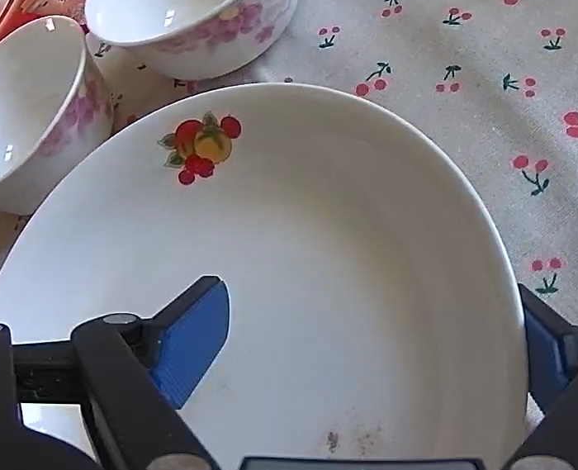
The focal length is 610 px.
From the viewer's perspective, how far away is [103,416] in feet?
0.236

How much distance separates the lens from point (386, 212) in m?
0.151

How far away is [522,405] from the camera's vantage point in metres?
0.110

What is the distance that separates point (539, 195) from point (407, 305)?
89 mm

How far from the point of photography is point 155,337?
10.5 centimetres

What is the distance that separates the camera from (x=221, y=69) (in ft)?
0.904

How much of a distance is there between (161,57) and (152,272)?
115mm

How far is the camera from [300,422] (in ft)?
0.499

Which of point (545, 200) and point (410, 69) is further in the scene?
point (410, 69)

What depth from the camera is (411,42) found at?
0.257 meters

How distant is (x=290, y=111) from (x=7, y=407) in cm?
11.5

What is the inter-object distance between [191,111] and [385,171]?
0.211 feet

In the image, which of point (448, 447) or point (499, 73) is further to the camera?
point (499, 73)

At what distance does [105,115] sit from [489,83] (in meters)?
0.184

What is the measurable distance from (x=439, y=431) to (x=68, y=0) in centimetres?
45.8

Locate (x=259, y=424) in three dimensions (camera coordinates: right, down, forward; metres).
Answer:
(-0.008, 0.050, 0.156)

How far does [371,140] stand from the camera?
152 mm

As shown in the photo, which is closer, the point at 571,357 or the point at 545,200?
the point at 571,357

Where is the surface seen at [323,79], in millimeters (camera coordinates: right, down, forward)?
(15, -69, 268)

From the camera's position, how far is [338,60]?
0.269 metres

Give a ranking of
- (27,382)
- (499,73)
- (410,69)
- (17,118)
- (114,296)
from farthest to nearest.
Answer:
(17,118) > (410,69) > (499,73) > (114,296) > (27,382)

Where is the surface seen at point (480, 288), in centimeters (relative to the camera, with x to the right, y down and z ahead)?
(4.1, 1.2, 12.8)

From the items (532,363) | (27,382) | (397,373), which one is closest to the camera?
(27,382)
